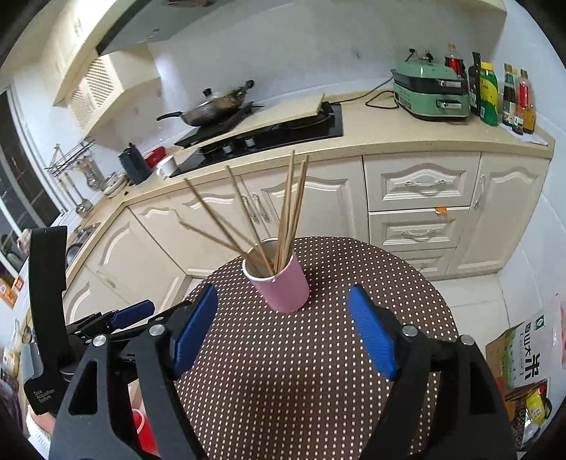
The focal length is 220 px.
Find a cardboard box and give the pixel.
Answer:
(523, 354)

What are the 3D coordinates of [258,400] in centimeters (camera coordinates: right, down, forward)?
(-3.6, 25.6, 25.5)

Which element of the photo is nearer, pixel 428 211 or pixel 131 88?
pixel 428 211

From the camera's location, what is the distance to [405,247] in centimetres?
77.3

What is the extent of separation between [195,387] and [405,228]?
785 millimetres

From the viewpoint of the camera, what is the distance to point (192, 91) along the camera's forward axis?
1.002 metres

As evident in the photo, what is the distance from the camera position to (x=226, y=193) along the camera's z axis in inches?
30.81

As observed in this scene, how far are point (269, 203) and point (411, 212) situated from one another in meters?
0.503

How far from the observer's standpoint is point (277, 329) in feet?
1.112

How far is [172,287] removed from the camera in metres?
1.279

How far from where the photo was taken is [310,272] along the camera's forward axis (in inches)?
15.95

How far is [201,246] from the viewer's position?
3.586 feet

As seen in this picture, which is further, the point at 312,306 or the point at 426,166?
the point at 426,166

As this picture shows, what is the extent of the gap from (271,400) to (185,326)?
0.279m

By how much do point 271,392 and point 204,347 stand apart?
0.517 ft

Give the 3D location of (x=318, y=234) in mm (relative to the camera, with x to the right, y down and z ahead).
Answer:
(137, 14, 833)

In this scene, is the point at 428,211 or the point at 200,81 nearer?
the point at 428,211

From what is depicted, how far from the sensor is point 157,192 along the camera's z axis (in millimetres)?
856
